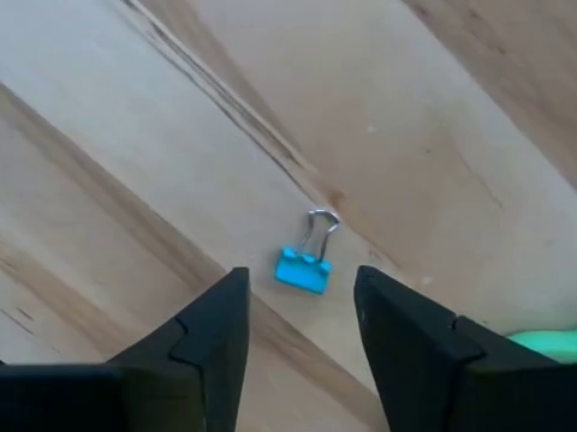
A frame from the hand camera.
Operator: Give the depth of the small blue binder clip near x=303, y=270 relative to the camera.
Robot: approx. 0.124m
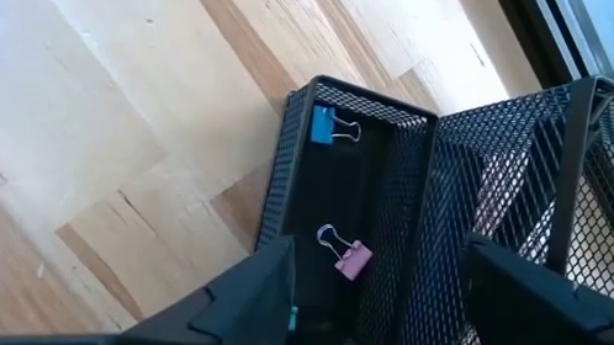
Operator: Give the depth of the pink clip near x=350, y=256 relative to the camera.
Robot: approx. 0.179m
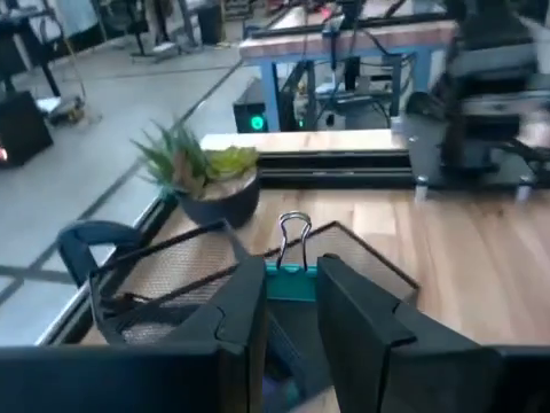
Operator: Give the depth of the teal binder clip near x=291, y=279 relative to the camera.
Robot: approx. 0.099m
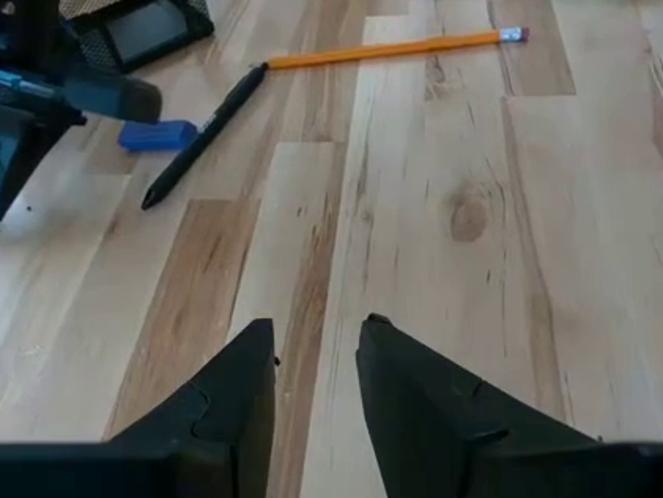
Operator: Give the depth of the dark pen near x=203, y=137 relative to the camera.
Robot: approx. 0.309m
